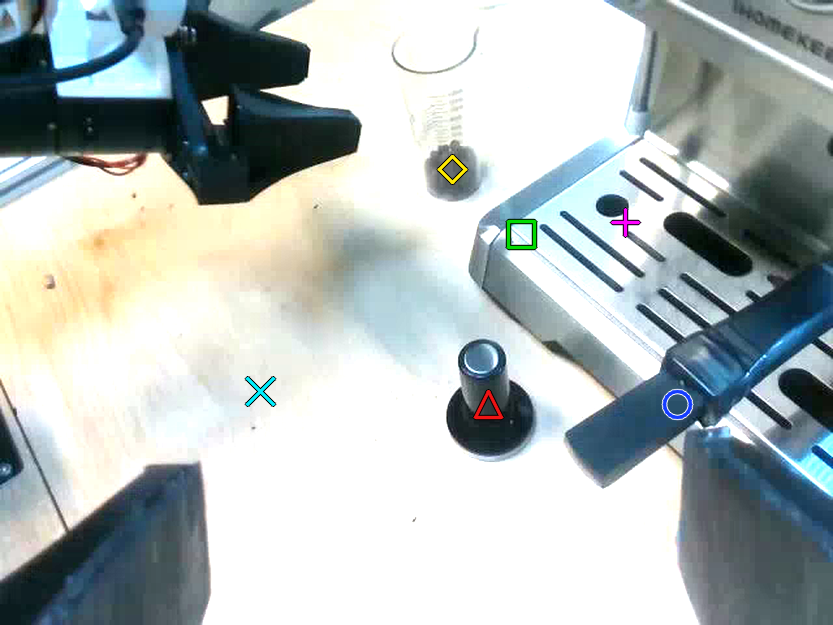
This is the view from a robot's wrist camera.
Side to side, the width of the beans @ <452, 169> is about 4 centimetres.
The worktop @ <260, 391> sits 50 centimetres from the camera.
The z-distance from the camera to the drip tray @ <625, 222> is 46 centimetres.
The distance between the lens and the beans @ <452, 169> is 54 centimetres.
